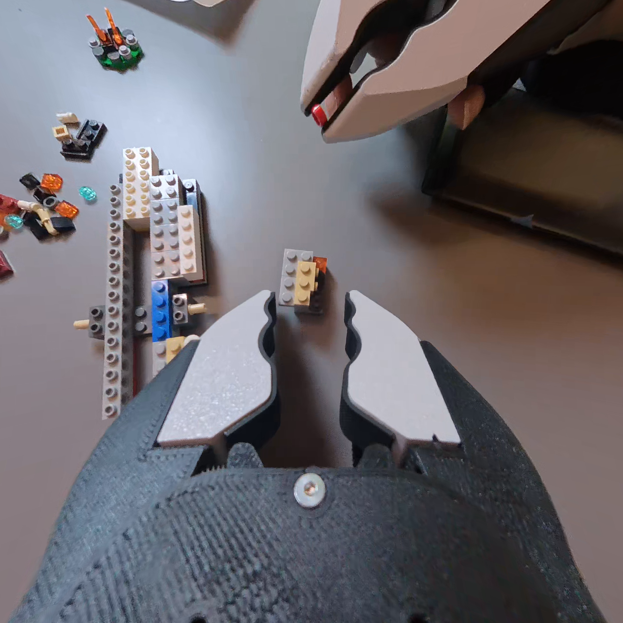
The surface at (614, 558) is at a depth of 12.8 centimetres.
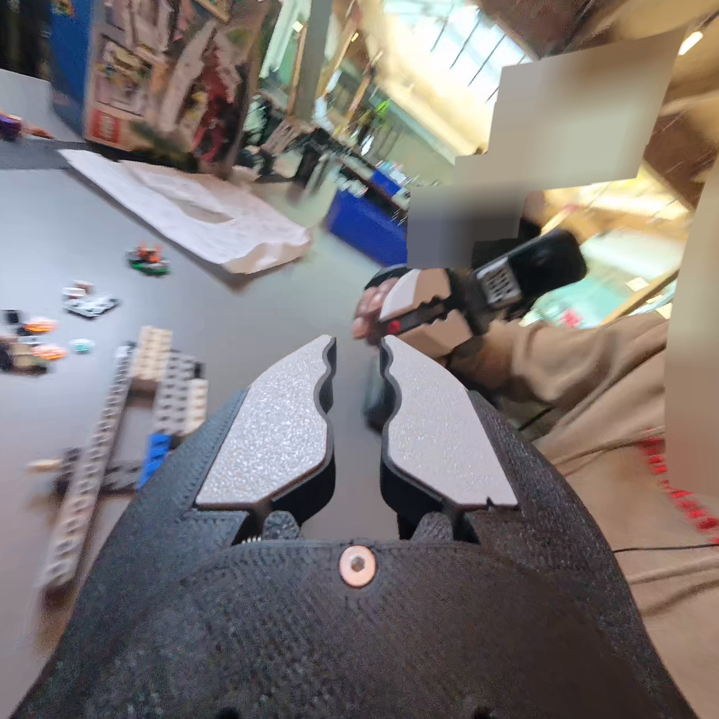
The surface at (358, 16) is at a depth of 460.5 centimetres.
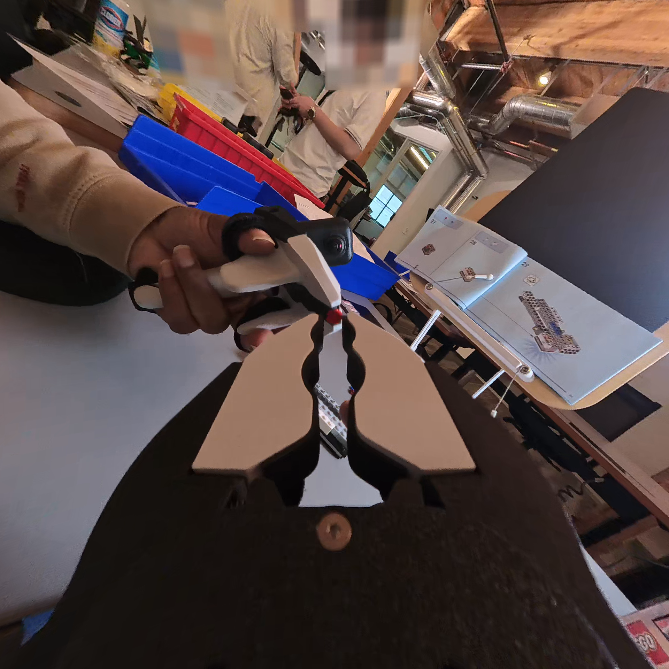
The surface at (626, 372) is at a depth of 34.5 centimetres.
